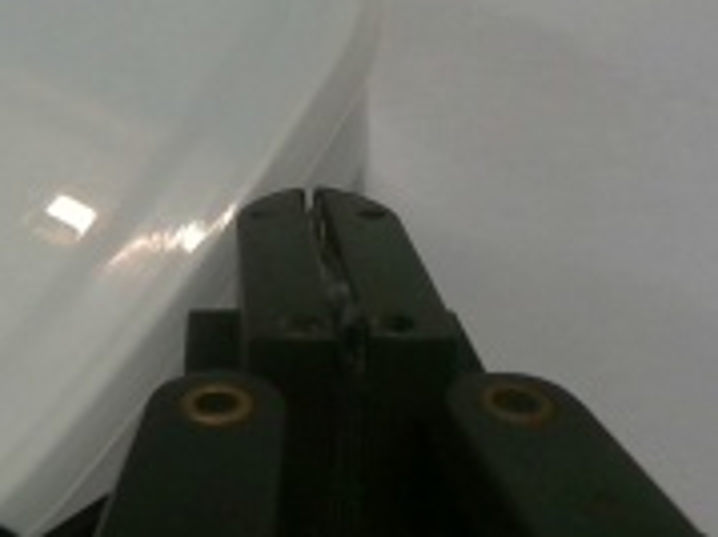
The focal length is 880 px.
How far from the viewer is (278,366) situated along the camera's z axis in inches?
3.10

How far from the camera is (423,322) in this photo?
82mm

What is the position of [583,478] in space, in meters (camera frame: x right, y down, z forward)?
(0.015, 0.015, 0.066)

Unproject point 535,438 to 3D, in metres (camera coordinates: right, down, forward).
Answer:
(0.013, 0.013, 0.070)

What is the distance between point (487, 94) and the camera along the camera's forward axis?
0.187 metres

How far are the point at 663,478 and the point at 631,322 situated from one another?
0.090ft

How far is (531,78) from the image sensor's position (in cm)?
18.8

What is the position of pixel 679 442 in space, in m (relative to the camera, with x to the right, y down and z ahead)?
(0.052, 0.029, 0.155)

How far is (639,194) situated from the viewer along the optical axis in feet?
0.574

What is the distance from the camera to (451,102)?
0.612 ft

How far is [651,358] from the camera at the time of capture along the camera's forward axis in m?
0.161

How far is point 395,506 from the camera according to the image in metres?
0.080

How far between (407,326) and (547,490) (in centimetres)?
2.3

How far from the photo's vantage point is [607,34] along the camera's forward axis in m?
0.191

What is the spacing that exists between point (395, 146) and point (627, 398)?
0.215 feet
